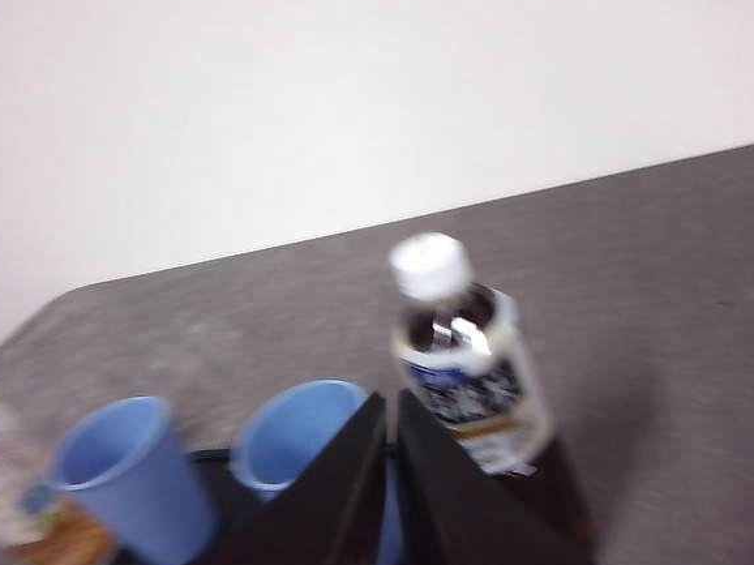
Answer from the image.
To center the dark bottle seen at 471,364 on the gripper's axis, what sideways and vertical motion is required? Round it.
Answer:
Right 3 centimeters / down 5 centimeters
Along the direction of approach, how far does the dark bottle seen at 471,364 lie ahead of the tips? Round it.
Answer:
Approximately 11 centimeters
